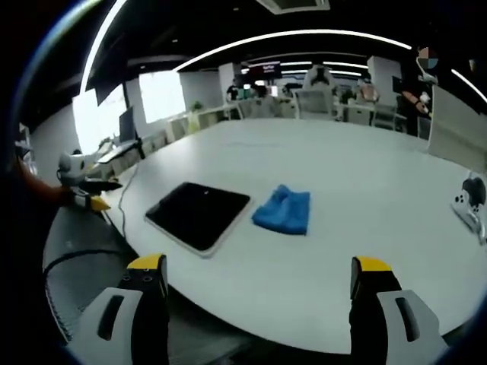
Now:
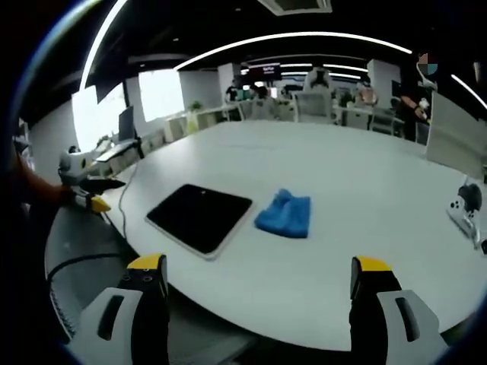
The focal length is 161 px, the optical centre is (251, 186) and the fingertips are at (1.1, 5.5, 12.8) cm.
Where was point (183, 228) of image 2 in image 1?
[181, 226]
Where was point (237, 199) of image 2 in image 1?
[234, 196]
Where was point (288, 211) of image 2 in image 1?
[286, 207]
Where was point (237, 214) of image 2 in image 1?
[234, 210]
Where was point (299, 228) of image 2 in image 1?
[297, 224]
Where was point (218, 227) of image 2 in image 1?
[216, 224]
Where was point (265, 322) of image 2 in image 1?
[265, 324]
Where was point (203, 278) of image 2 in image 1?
[199, 276]
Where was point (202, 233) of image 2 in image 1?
[201, 231]
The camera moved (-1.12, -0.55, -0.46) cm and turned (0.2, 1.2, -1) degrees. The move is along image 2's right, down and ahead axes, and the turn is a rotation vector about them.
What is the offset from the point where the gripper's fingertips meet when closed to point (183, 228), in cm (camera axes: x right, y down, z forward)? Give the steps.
Match in image 1: (181, 226)
Lens distortion: small
Without the rotation = (181, 226) rotated by (-0.2, -1.2, 1) degrees = (176, 226)
Shift in x = 176 − 183 = -7 px, too small to triangulate
Estimated depth ≈ 29.3 cm
Right of the camera ≈ -13.8 cm
Down from the camera ≈ 8.5 cm
Offset = (right, down, depth) − fingertips = (-13.8, 8.5, 29.3) − (1.1, 5.5, 12.8) = (-14.9, 3.0, 16.5) cm
Between the fingers? no
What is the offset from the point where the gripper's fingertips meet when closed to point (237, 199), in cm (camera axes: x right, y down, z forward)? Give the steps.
Match in image 1: (234, 196)
Lens distortion: small
Without the rotation = (234, 196) rotated by (-0.2, -1.2, 1) degrees = (230, 196)
Shift in x = 230 − 237 = -7 px, too small to triangulate
Estimated depth ≈ 35.6 cm
Right of the camera ≈ -3.3 cm
Down from the camera ≈ 3.0 cm
Offset = (right, down, depth) − fingertips = (-3.3, 3.0, 35.6) − (1.1, 5.5, 12.8) = (-4.4, -2.5, 22.8) cm
Between the fingers? no
